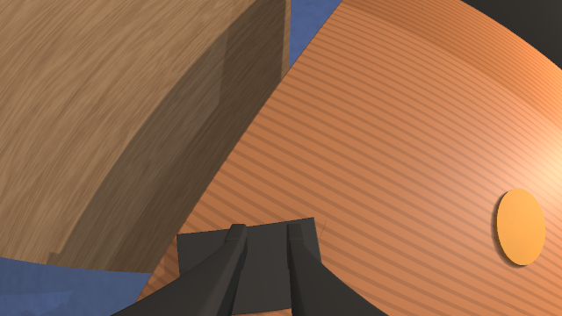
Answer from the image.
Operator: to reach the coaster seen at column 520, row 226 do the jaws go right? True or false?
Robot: true
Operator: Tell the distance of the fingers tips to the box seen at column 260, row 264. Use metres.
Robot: My estimate: 0.084 m.
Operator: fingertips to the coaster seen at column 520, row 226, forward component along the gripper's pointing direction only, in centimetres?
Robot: 8.6 cm ahead.
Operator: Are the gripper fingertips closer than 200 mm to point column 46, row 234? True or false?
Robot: false
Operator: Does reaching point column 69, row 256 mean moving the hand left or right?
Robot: The answer is left.
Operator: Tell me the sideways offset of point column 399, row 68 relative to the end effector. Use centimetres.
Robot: 15.5 cm right to line up with point column 399, row 68.
